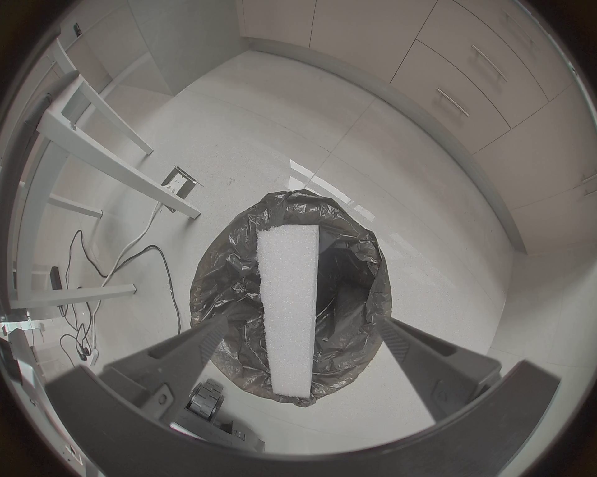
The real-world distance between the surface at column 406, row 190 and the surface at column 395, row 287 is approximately 31.9 cm.
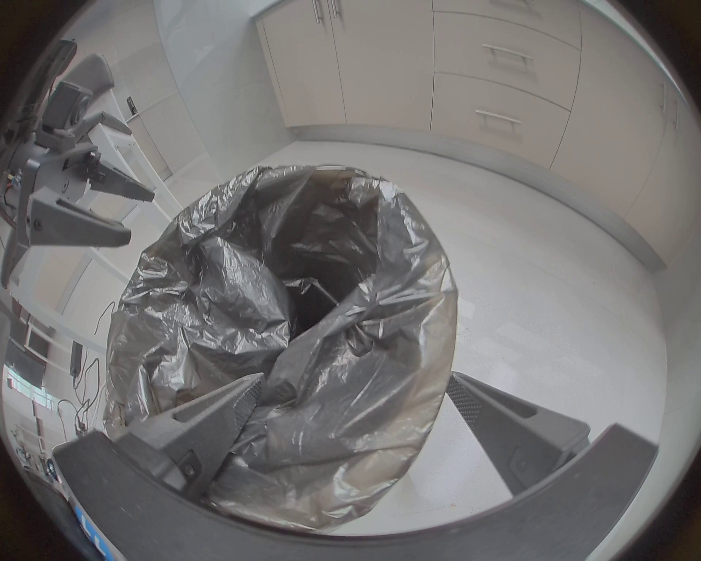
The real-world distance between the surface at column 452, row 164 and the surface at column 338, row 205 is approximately 74.1 cm.
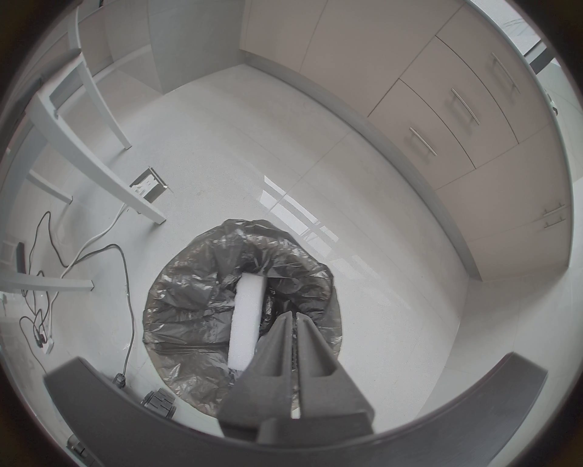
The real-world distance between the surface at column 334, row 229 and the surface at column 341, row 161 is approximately 29.0 cm.
